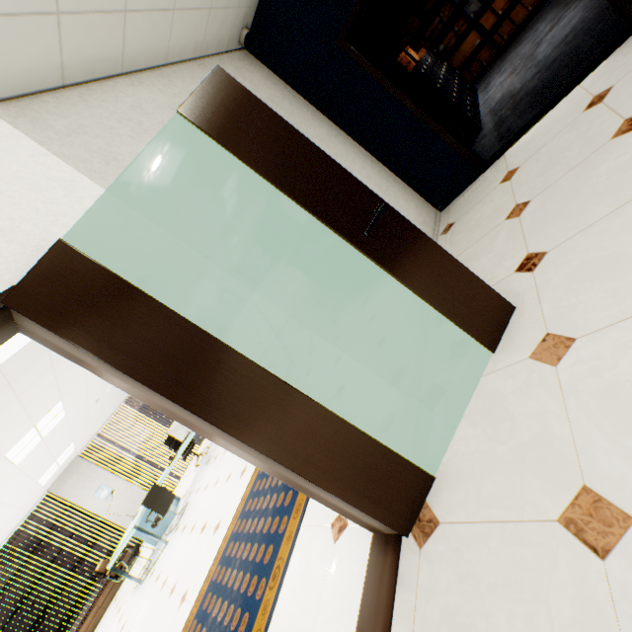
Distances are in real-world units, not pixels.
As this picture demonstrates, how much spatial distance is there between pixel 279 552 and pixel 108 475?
9.49m

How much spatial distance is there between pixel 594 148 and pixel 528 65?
374 centimetres

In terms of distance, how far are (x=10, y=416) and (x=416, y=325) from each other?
5.09m

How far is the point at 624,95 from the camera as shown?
2.23m

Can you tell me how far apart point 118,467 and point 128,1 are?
68.2m

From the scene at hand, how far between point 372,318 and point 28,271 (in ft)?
6.47

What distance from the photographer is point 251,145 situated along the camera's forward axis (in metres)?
1.54

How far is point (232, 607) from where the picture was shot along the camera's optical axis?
2.63m

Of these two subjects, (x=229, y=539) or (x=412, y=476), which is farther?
(x=229, y=539)

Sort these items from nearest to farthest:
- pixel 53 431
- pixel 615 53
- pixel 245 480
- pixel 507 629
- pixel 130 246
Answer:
pixel 507 629 → pixel 130 246 → pixel 615 53 → pixel 245 480 → pixel 53 431

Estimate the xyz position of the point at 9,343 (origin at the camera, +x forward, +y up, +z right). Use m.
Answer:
(3.09, -0.27, -2.99)

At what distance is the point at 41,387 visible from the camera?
4.35 metres

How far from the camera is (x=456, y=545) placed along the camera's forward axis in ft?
4.43

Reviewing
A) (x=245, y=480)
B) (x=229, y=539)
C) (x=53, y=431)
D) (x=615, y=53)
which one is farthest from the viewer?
(x=53, y=431)

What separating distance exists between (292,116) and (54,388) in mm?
5098

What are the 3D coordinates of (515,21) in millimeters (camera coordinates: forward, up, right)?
(6441, 6009, 4076)

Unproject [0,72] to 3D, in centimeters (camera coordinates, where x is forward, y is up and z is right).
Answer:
(162, 125, -162)

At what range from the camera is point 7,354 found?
317cm

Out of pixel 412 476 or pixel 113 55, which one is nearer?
pixel 412 476

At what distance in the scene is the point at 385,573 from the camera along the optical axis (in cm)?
157

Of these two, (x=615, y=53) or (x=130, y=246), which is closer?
(x=130, y=246)

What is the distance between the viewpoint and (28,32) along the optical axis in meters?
1.62

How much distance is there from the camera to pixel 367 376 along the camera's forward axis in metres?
2.07
